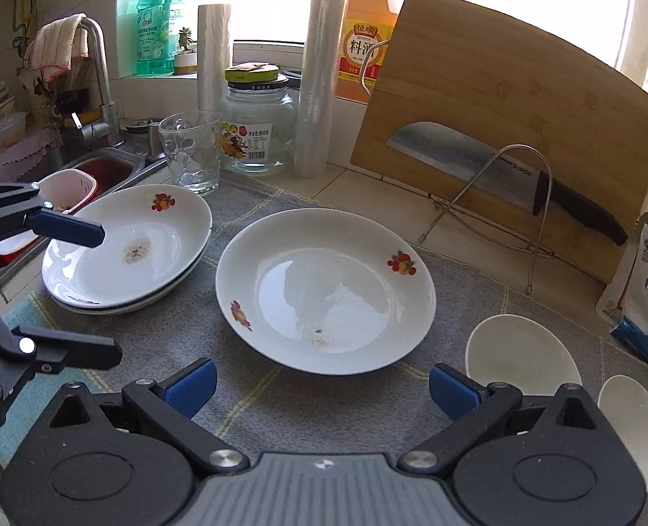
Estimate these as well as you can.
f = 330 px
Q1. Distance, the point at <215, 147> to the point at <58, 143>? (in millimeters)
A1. Approximately 700 mm.

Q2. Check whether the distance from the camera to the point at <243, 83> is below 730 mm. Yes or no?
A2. Yes.

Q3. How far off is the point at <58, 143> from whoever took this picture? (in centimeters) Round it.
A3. Approximately 65 cm.

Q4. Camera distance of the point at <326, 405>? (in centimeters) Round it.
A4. Approximately 21 cm.

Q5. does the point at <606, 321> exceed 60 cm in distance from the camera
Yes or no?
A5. No.

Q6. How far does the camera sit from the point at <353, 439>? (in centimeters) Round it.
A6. Approximately 20 cm.

